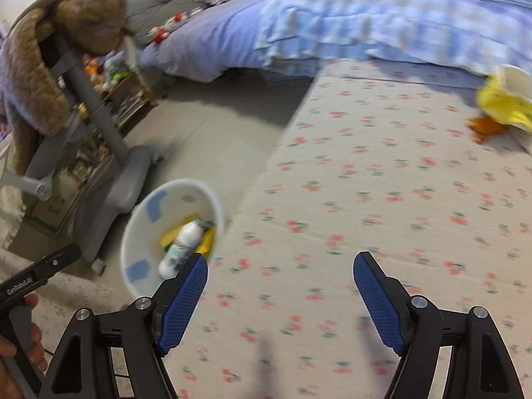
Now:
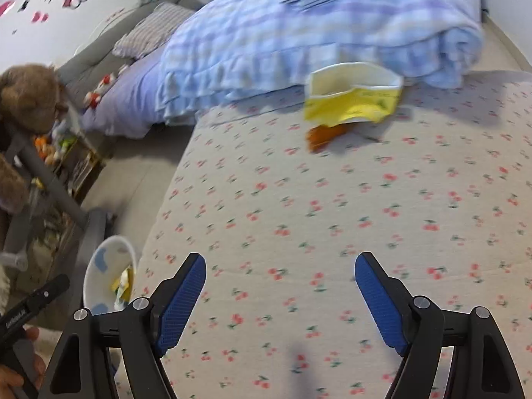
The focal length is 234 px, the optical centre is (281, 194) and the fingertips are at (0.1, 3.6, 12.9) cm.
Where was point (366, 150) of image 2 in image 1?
[520, 157]
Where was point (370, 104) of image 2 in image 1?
[522, 114]
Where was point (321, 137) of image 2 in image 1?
[486, 129]
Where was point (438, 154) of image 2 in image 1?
out of view
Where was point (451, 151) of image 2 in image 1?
out of view
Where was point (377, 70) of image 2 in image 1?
out of view
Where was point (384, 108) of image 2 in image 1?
out of view
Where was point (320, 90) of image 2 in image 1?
[504, 84]
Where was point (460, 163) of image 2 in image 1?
out of view
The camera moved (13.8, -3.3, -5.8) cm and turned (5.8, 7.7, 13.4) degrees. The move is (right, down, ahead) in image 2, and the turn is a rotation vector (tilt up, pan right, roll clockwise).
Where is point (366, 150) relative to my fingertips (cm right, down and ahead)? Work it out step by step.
Match in image 1: (520, 157)
Lens distortion: too large to triangulate
Estimated depth ≈ 26.1 cm
Right of the camera ≈ 10.1 cm
Down from the camera ≈ -5.3 cm
From the fingertips = (right, down, depth) - fingertips = (10.1, -5.3, 26.1) - (0.1, 3.6, 12.9) = (10.0, -8.9, 13.2) cm
Would closing now pinch that exact spot? no
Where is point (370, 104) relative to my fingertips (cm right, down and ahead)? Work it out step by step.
Match in image 1: (522, 114)
Lens distortion: too large to triangulate
Estimated depth ≈ 26.4 cm
Right of the camera ≈ 11.2 cm
Down from the camera ≈ -11.4 cm
From the fingertips = (right, down, depth) - fingertips = (11.2, -11.4, 26.4) - (0.1, 3.6, 12.9) = (11.1, -15.0, 13.5) cm
Would closing now pinch that exact spot? no
